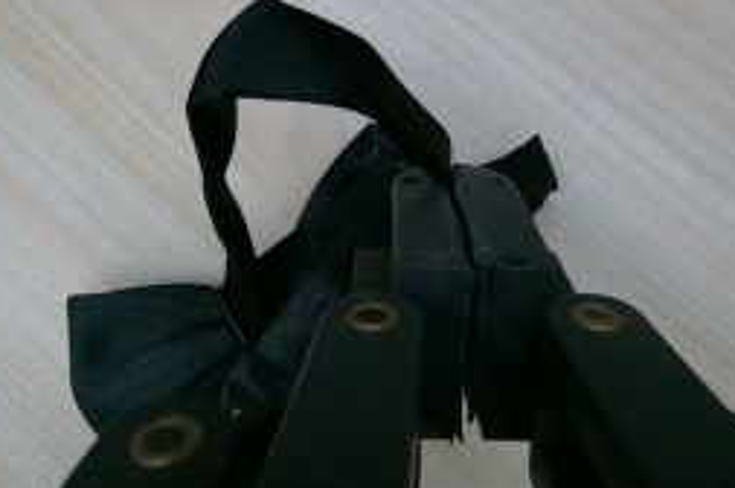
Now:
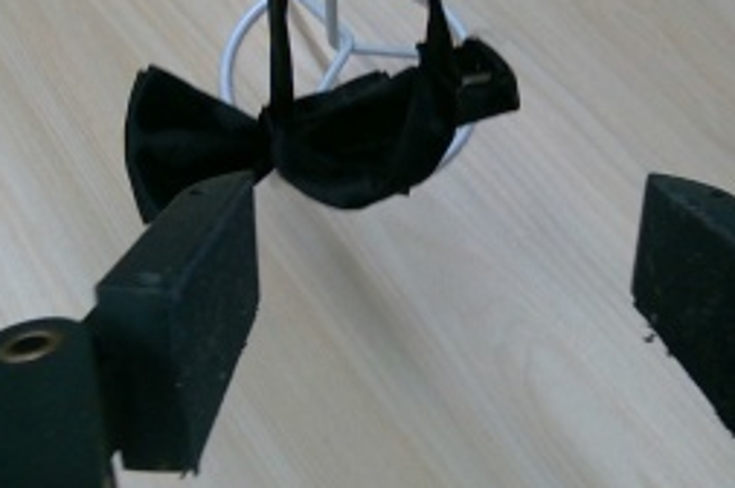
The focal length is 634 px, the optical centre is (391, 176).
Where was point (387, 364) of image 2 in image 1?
[111, 196]
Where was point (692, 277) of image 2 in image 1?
on the gripper
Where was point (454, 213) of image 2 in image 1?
out of view
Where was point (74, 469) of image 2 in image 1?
on the gripper
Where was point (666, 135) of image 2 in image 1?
out of view
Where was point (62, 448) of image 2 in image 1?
on the gripper
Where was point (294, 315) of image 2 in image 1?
out of view
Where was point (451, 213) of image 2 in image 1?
out of view
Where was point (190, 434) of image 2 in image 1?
on the gripper
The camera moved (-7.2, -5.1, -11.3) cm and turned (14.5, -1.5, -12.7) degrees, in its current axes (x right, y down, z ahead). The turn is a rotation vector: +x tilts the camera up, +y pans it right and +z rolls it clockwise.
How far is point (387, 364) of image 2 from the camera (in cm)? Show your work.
Same point in image 1: (111, 196)
Lens distortion: small
With the camera's turn undone = (111, 196) rotated by (-14.5, 1.5, 12.7) degrees = (108, 296)
Parallax in x = 108 - 387 = -279 px
Pixels from centre = 108 - 391 = -283 px
Depth = (focal length * move right - pixels from centre * move ahead) / parallax = (634 * (-7.2) - (-283) * (-11.3)) / (-279) = (-4564.8 - 3197.9) / (-279) = -7762.7 / (-279) = 27.8 cm
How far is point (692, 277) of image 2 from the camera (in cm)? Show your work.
Same point in image 1: it moves with the camera, so can't triangulate
Depth ~ 8.6 cm
